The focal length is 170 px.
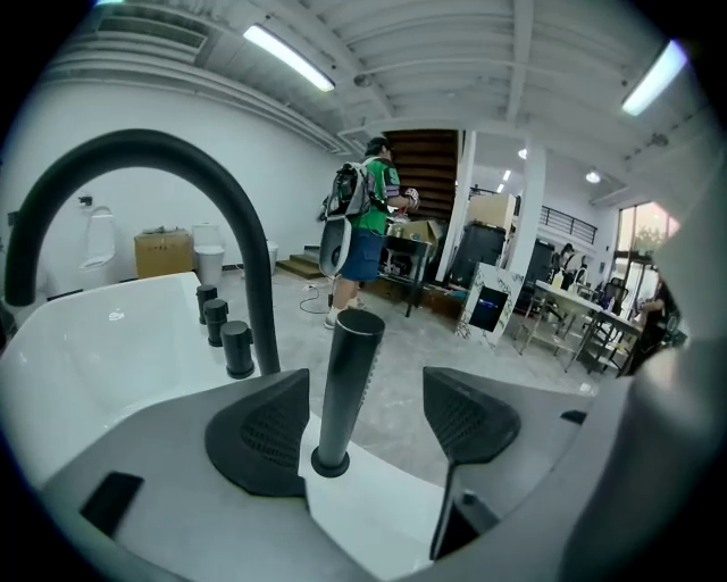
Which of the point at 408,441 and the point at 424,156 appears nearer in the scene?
the point at 408,441

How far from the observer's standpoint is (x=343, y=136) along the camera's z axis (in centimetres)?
252.8

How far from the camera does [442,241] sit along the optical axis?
2.446 meters

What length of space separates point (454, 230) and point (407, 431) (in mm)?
2329

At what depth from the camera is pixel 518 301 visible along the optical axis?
74.31 inches

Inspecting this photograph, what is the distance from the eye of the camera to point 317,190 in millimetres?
3281

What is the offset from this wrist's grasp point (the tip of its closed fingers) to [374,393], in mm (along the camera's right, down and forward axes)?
(26, 545, 774)

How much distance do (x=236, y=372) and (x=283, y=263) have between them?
3.132 m

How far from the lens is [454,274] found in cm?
228.9

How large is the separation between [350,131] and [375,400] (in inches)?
143.54

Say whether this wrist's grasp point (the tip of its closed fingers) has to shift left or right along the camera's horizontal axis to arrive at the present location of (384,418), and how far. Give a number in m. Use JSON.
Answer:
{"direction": "right", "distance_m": 0.073}

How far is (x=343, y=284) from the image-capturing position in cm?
137.8

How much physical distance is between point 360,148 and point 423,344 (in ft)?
12.361

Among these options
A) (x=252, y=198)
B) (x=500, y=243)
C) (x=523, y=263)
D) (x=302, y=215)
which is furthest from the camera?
(x=302, y=215)

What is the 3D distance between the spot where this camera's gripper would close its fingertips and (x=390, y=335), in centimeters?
145.8

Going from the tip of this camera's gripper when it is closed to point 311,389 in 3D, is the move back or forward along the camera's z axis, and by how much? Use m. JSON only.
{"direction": "forward", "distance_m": 0.728}

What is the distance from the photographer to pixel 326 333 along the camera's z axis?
1.371 m

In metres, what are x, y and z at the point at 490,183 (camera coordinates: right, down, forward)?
(4.572, -3.964, 5.014)

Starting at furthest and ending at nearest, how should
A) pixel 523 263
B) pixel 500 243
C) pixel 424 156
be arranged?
pixel 424 156
pixel 500 243
pixel 523 263

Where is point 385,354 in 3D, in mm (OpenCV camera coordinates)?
(132, 498, 1252)

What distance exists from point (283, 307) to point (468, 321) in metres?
1.923

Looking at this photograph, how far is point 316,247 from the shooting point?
3835mm

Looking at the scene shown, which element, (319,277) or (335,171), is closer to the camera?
(319,277)

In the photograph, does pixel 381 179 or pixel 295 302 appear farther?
pixel 295 302

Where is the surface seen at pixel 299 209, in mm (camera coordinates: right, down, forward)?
(-1371, -1578, 3088)

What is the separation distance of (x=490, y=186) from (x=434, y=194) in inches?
170.50

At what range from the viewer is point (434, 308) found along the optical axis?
2.216 metres
